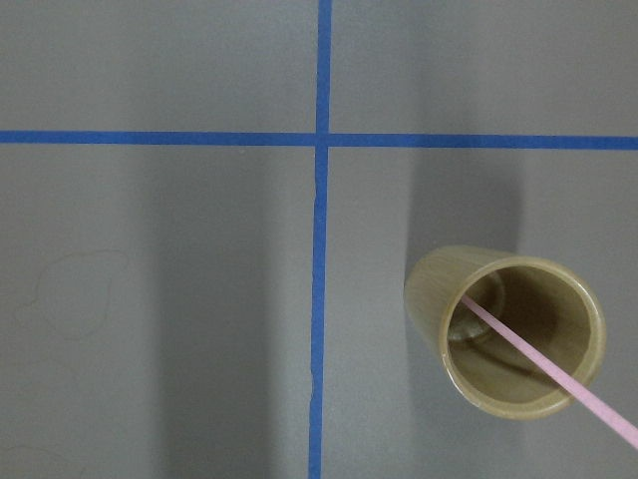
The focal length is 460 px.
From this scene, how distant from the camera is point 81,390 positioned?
14.73 inches

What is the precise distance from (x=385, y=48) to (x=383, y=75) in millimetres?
20

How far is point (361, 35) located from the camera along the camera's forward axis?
35.2 centimetres

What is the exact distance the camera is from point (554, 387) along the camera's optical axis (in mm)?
240

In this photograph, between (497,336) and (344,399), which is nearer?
(497,336)

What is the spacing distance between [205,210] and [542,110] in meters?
0.270

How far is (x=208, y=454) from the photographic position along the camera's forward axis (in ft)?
1.222

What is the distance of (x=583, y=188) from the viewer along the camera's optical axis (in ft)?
1.153

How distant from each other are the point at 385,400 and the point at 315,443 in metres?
0.066

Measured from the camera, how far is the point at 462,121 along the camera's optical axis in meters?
0.352

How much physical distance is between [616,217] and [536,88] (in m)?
0.116

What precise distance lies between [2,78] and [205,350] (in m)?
0.270

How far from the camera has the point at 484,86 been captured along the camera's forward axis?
350 millimetres

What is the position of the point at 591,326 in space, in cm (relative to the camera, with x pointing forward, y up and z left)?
(23.3, -4.5, -13.7)

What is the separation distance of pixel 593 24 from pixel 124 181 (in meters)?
0.379

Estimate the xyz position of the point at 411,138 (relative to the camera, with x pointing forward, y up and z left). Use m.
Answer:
(0.354, 0.077, -0.070)

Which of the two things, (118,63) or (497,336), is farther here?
(118,63)

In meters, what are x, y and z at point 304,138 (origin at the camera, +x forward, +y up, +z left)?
(0.357, 0.077, 0.012)

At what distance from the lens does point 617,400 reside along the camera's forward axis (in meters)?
0.359

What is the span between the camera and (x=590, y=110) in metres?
0.348
